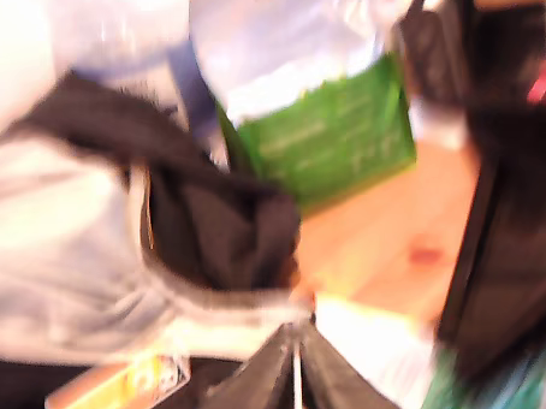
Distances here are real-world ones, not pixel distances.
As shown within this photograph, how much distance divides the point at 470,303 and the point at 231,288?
0.28 meters

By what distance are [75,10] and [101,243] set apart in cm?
24.0

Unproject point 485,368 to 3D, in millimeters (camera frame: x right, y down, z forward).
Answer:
(63, 48, 159)

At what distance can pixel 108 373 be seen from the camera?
0.40 m

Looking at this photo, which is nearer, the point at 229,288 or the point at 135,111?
the point at 229,288

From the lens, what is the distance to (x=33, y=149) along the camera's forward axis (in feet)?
1.57

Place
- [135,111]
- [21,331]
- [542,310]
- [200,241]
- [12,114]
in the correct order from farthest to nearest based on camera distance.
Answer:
[12,114], [135,111], [200,241], [21,331], [542,310]

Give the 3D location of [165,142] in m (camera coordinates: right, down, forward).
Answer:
(-0.092, -0.053, 0.470)

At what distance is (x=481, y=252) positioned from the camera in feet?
0.55

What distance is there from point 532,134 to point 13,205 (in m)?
0.38

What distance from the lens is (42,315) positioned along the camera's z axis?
38.7 cm

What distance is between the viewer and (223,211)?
451 mm

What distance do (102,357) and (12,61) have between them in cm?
32.9

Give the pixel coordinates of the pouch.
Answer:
[486,396]

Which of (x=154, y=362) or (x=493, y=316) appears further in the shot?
(x=154, y=362)

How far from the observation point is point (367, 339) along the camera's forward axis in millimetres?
407

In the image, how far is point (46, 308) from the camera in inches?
15.24

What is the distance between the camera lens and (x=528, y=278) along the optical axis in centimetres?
15.6
